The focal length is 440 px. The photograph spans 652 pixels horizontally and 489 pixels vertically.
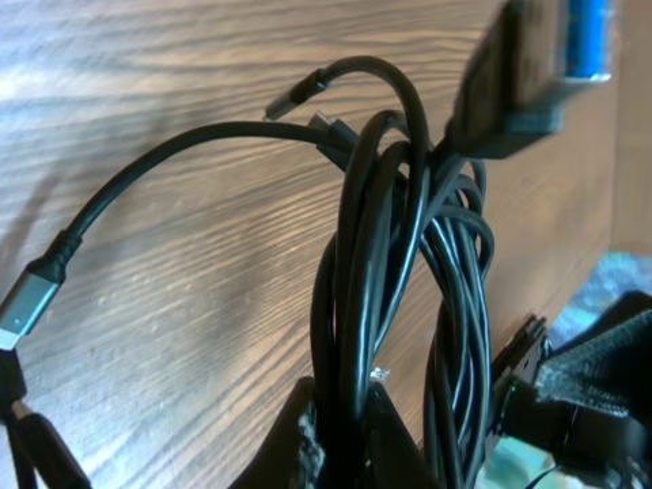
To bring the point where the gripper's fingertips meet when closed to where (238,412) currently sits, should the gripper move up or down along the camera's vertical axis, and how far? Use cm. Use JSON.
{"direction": "down", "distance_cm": 6.4}

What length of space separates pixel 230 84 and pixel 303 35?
0.06 m

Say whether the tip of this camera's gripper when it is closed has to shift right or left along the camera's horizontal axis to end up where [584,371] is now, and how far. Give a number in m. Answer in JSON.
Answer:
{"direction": "right", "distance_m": 0.121}

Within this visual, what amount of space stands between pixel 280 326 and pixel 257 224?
67 millimetres

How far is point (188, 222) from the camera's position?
0.731 ft

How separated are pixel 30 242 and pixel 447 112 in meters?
0.32

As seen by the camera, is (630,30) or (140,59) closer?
(140,59)

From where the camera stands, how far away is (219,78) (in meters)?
0.22

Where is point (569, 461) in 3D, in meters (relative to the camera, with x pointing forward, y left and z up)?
(0.388, -0.222, -0.198)

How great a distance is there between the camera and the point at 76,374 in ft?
0.64

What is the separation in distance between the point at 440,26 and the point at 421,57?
0.04 m

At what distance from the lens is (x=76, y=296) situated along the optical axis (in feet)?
0.63

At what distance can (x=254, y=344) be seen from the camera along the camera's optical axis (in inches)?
10.34

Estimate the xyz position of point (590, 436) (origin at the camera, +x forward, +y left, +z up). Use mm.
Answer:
(385, -240, -175)

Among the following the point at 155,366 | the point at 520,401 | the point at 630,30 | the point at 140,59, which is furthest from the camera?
the point at 630,30

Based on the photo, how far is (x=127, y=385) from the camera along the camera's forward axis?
212 millimetres

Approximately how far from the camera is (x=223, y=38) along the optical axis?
223 mm

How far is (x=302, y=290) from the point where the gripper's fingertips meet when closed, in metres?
0.19

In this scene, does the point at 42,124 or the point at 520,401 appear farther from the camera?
the point at 520,401

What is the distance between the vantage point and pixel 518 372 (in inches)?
20.01

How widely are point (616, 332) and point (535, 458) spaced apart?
29.7cm

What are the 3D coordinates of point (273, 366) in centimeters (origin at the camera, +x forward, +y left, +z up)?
(27.5, 3.2, -7.5)

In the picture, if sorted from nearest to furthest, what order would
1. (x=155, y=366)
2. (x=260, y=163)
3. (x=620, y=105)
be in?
1. (x=155, y=366)
2. (x=260, y=163)
3. (x=620, y=105)

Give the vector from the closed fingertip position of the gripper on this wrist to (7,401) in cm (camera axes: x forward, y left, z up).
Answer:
(7.4, 12.2, -2.5)

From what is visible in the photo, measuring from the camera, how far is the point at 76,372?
19.6 cm

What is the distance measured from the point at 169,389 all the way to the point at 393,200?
18.4 centimetres

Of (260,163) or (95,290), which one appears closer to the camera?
(95,290)
